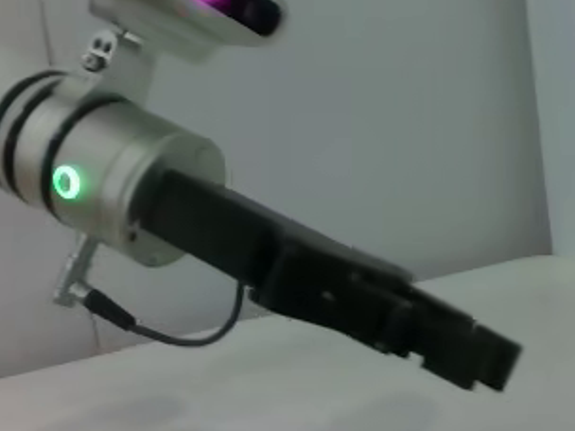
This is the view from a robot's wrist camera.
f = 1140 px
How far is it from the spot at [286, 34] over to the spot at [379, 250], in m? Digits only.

0.199

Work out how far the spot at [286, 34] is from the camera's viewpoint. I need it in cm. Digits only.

88.6

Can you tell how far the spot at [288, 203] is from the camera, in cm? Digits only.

91.5

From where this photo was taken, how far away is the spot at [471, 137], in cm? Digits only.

96.8

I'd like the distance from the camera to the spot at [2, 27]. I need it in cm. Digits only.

81.1

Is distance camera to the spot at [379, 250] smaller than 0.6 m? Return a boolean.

False

